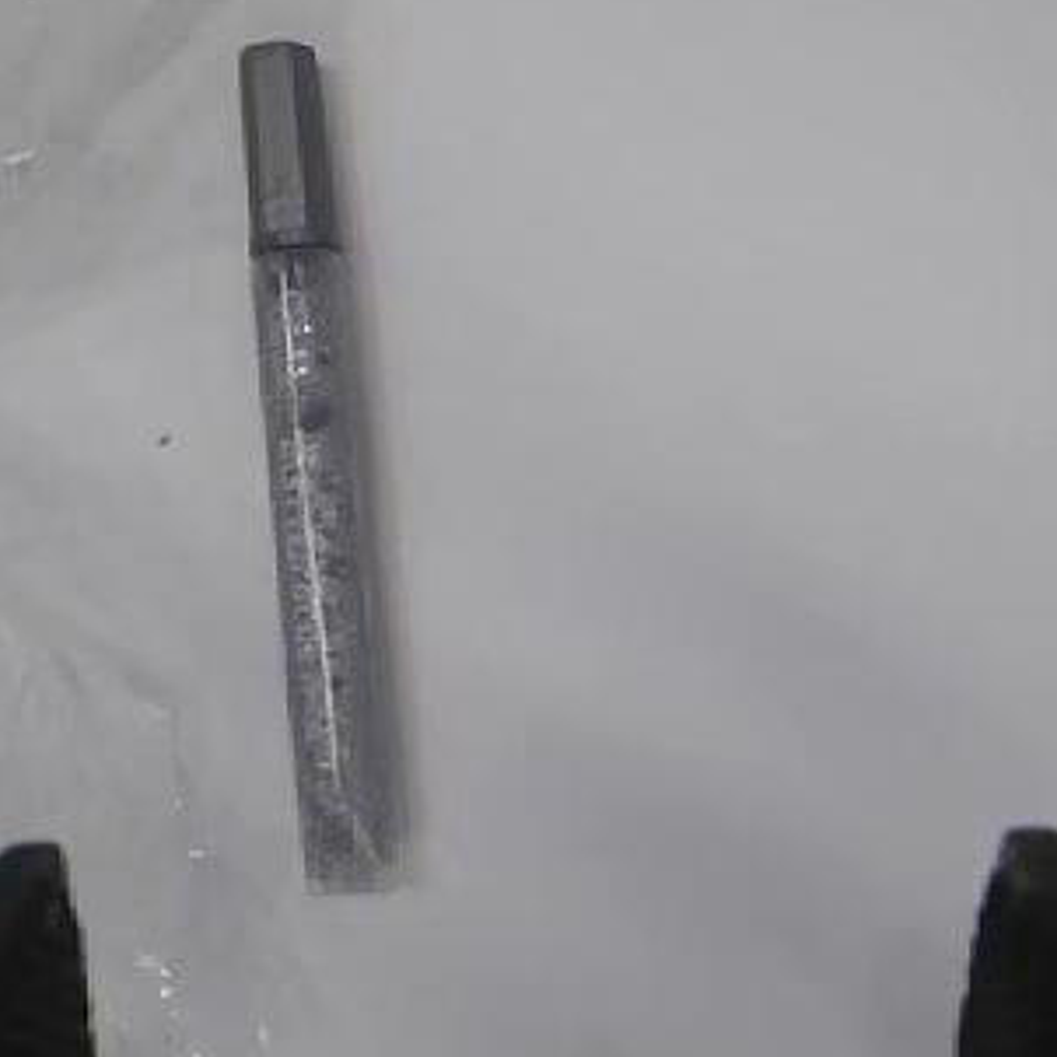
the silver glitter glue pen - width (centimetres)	1.4
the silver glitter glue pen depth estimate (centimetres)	26.0
